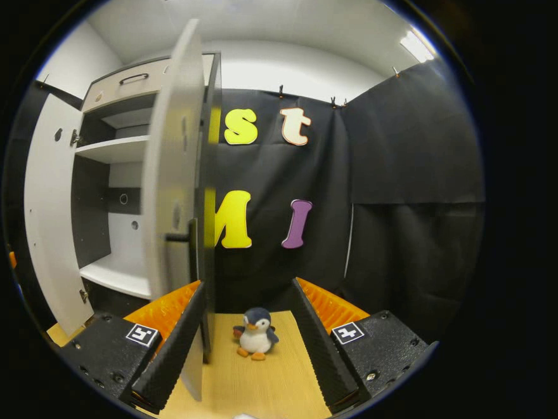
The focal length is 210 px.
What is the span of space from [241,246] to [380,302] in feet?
0.771

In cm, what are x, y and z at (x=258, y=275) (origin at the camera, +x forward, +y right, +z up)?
(25.4, -2.5, -10.1)

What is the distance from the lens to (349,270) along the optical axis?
299mm

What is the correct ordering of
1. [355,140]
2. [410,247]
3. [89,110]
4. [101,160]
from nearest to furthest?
[89,110] → [101,160] → [410,247] → [355,140]

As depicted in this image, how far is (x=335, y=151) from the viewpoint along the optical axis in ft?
0.922

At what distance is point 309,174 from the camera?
0.266 meters

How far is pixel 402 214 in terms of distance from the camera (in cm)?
23.1

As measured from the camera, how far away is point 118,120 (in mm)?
111

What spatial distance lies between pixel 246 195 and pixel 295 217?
2.97 inches

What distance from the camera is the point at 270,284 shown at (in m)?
0.265

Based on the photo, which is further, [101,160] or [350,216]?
[350,216]

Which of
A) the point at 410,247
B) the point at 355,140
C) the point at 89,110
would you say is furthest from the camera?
the point at 355,140

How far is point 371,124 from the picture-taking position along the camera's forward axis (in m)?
0.246

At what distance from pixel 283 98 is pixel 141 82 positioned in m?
0.213

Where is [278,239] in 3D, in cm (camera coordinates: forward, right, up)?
(25.5, -0.1, -4.4)

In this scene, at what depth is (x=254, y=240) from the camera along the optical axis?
0.782ft

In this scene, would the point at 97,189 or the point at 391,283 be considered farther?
the point at 391,283

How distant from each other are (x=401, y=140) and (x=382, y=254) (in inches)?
6.97

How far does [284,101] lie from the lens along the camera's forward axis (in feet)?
0.809

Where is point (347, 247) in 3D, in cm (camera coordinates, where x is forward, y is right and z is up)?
(30.2, 11.1, -6.8)

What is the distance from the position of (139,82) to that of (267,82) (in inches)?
8.90

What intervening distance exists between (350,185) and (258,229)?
163 mm

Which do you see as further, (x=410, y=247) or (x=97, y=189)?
(x=410, y=247)
